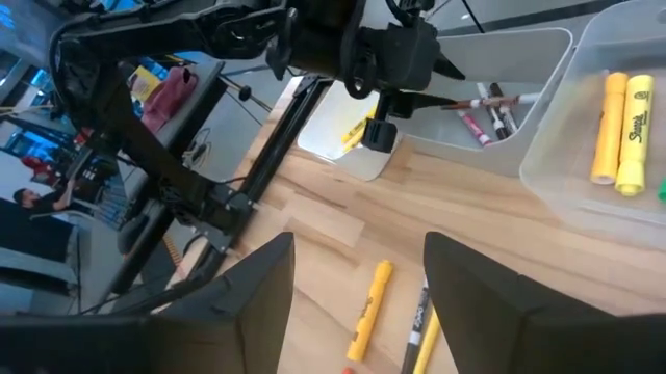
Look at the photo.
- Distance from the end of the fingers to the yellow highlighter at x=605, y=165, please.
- roughly 30.7 cm
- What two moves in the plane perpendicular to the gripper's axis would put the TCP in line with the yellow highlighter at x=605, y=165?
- right 23.6 cm, down 3.0 cm
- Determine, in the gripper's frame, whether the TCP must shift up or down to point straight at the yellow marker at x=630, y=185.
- down
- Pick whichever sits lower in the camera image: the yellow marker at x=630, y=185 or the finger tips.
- the finger tips
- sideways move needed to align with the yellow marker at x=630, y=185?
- right 24.3 cm
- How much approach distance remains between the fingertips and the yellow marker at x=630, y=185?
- roughly 17.1 cm
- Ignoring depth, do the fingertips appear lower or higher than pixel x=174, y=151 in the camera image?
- lower
